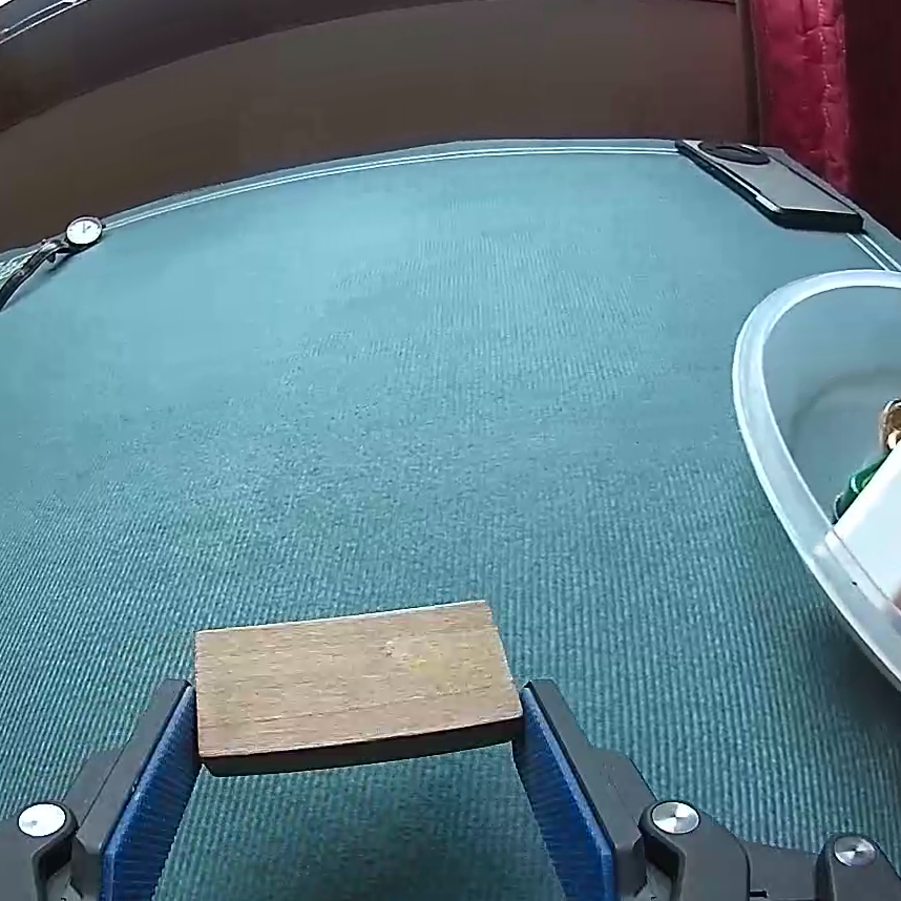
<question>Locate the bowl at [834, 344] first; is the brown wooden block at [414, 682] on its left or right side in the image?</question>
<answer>left</answer>
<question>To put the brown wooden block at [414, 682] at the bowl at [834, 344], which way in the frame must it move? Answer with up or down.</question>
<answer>up</answer>
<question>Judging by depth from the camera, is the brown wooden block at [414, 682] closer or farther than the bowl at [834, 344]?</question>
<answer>closer</answer>
